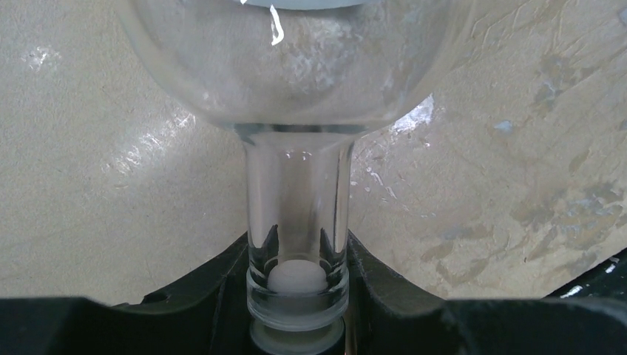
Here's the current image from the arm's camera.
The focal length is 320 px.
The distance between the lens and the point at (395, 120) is 15.0 cm.
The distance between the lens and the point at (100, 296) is 16.1 cm.
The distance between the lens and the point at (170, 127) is 14.4 cm.
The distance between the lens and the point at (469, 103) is 15.5 cm.
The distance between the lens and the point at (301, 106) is 13.6 cm.
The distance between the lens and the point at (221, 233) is 15.9 cm.
